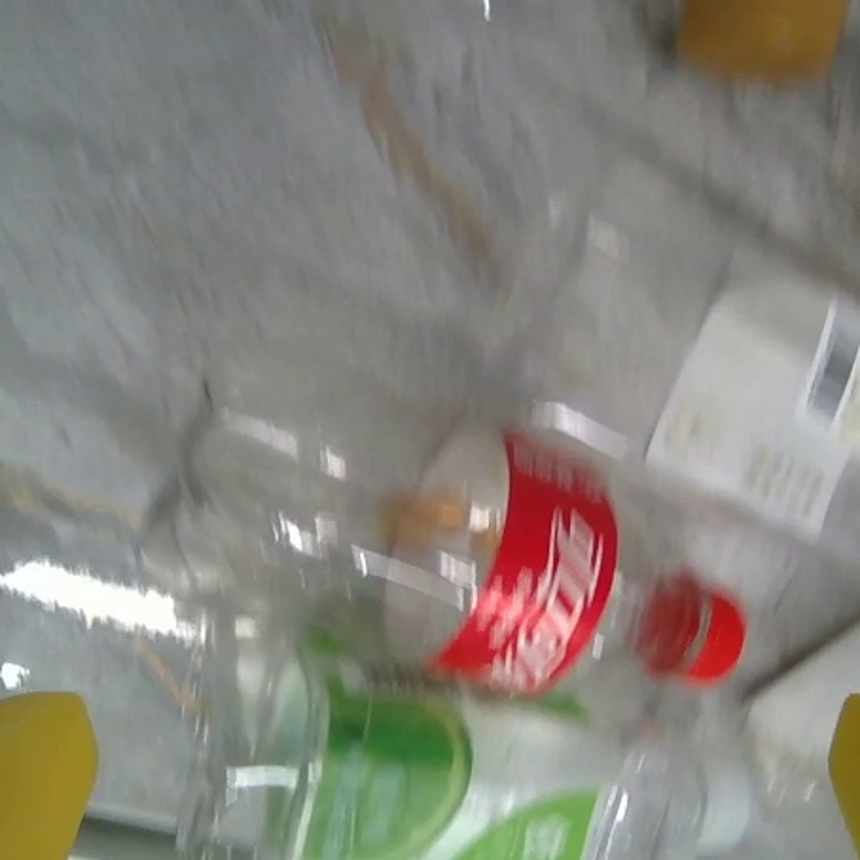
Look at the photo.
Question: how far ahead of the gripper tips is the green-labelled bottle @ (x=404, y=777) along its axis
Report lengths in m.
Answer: 0.051

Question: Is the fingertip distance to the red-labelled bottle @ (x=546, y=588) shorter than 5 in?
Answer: yes

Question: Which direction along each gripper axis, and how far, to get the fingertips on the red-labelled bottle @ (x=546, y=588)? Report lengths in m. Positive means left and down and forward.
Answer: -0.019, +0.025, +0.066

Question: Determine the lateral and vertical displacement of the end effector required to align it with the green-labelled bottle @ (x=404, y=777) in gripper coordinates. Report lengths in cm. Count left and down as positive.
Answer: +1.2, +6.7

